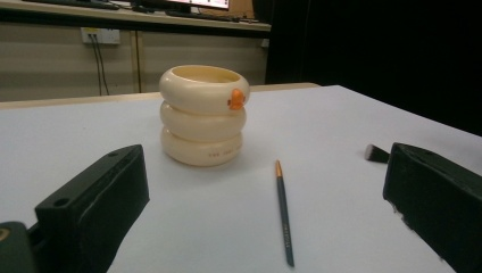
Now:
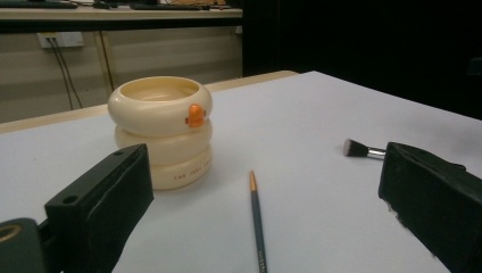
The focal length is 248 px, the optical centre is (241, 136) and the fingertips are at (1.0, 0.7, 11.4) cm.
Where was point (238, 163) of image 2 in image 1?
[265, 153]
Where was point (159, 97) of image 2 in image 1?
[204, 80]
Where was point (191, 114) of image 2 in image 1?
[233, 97]
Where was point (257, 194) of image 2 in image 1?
[283, 180]
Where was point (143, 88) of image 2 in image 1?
[189, 73]
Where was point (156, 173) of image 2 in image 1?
[192, 149]
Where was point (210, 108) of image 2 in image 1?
[247, 98]
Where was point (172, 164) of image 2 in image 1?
[208, 142]
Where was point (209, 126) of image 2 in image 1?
[244, 115]
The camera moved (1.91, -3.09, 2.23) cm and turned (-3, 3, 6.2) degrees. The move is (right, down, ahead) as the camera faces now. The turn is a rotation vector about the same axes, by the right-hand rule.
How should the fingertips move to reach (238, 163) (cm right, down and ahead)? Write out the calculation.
In image 1: (265, 153)
Lens distortion: small
Without the rotation = (265, 153) rotated by (3, -3, -6.2) degrees = (253, 138)
Shift in y = 138 - 163 = -25 px
Pixels from centre = 138 - 136 = 2 px
Depth = (focal length · move down - pixels from centre · move ahead) / shift = (248 · (-3.09) - 2 · 2.23) / (-25) = (-766.32 - 4.46) / (-25) = -770.78 / (-25) = 30.8 cm
Right of the camera = (x - centre x) · depth / focal length = (238 - 241) · 30.8 / 248 = -0.4 cm
Down from the camera = (y - centre y) · depth / focal length = (163 - 136) · 30.8 / 248 = 3.4 cm
From the fingertips = (right, down, depth) - fingertips = (-0.4, 3.4, 30.8) - (1.0, 0.7, 11.4) = (-1.4, 2.7, 19.4) cm
If I closed now, would that point be between the fingertips? no
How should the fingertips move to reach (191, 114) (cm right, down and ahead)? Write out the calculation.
In image 1: (233, 97)
Lens distortion: small
Without the rotation = (233, 97) rotated by (3, -3, -6.2) degrees = (215, 85)
Shift in y = 85 - 114 = -29 px
Pixels from centre = 85 - 136 = -51 px
Depth = (focal length · move down - pixels from centre · move ahead) / shift = (248 · (-3.09) - (-51) · 2.23) / (-29) = (-766.32 - (-113.73)) / (-29) = -652.59 / (-29) = 22.5 cm
Right of the camera = (x - centre x) · depth / focal length = (191 - 241) · 22.5 / 248 = -4.5 cm
Down from the camera = (y - centre y) · depth / focal length = (114 - 136) · 22.5 / 248 = -2.0 cm
From the fingertips = (right, down, depth) - fingertips = (-4.5, -2.0, 22.5) - (1.0, 0.7, 11.4) = (-5.5, -2.7, 11.1) cm
If I closed now, would that point be between the fingertips? no
